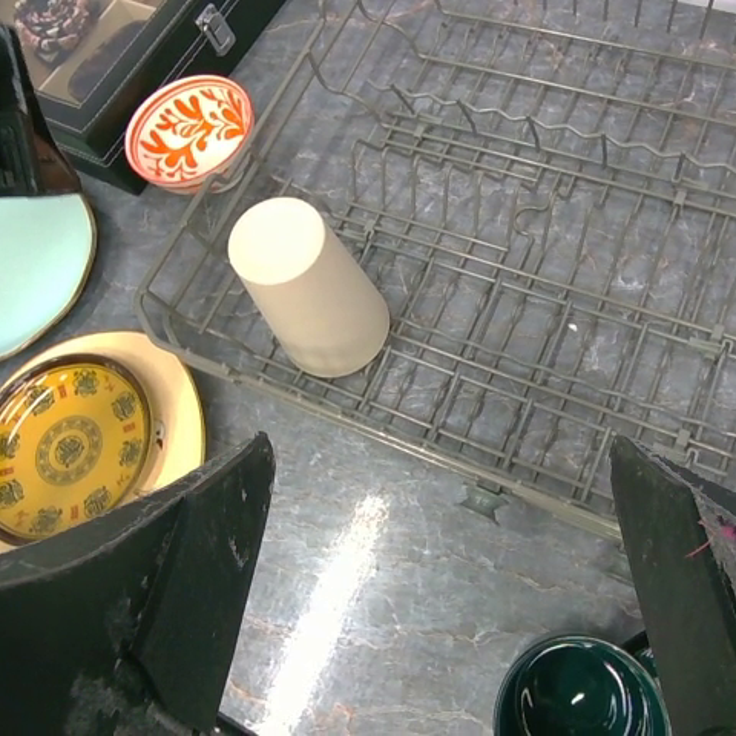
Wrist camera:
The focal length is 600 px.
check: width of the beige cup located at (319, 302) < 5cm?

No.

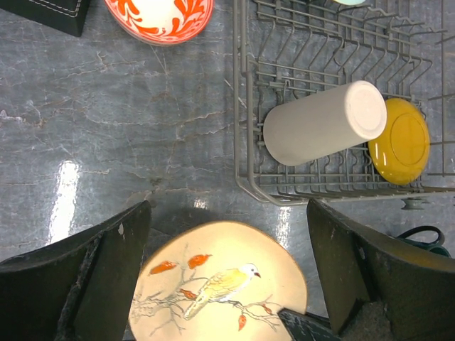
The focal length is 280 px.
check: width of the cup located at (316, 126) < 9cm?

Yes.

